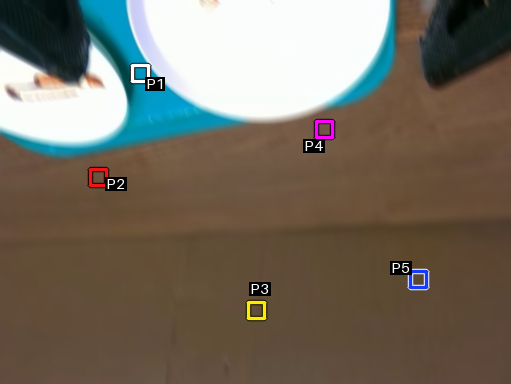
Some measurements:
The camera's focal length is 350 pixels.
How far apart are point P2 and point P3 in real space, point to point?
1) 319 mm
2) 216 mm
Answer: 1
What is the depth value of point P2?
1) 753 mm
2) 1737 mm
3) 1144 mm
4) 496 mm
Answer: 4
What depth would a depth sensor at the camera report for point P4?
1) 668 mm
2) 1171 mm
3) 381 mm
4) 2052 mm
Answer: 3
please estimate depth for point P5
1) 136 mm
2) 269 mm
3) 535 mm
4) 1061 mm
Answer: 3
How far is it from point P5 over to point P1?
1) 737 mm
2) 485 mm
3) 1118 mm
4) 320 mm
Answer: 2
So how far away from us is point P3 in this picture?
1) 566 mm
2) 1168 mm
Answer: 1
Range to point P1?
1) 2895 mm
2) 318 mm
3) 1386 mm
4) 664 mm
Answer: 2
